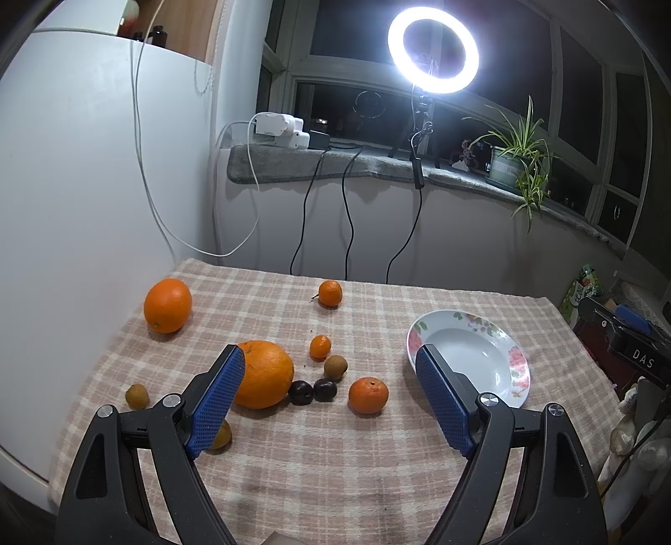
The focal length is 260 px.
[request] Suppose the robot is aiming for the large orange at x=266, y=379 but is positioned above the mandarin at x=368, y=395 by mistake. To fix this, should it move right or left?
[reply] left
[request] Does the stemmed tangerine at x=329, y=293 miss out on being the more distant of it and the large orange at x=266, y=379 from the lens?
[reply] no
